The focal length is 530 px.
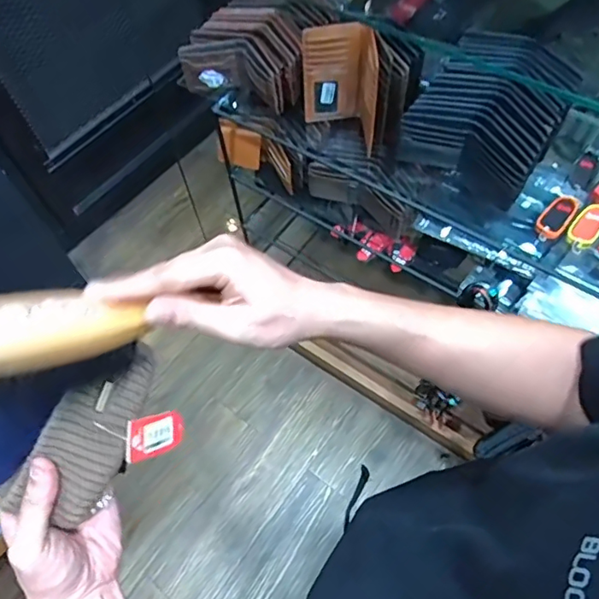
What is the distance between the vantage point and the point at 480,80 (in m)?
0.851

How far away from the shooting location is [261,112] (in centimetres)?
104.6

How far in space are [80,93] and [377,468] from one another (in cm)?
135.4

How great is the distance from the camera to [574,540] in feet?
0.766

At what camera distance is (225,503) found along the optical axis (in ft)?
4.968

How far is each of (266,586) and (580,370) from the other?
4.113 ft

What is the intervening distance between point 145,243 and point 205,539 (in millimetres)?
1092

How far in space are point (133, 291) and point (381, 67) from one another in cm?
61.3

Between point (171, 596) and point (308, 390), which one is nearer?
point (171, 596)

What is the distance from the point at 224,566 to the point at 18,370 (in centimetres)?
134.6

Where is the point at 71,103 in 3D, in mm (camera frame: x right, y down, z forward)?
(-660, -566, 1532)

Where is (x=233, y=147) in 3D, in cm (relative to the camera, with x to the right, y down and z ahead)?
(-13.7, -31.6, 110.1)

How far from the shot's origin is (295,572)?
1.407 meters

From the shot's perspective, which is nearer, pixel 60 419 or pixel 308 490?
pixel 60 419

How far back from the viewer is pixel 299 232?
1.241 meters

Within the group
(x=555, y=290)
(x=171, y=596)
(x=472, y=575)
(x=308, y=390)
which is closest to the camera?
(x=472, y=575)

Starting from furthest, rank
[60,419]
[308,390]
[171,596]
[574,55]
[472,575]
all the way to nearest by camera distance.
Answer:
[574,55], [308,390], [171,596], [60,419], [472,575]

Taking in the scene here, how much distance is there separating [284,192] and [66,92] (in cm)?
80.0

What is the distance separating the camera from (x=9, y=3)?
128.1cm

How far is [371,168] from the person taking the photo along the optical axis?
973 millimetres

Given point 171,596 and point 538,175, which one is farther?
point 171,596

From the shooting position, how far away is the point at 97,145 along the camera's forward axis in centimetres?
170.2

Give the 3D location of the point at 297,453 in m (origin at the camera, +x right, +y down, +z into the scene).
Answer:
(-0.005, 0.451, 1.553)
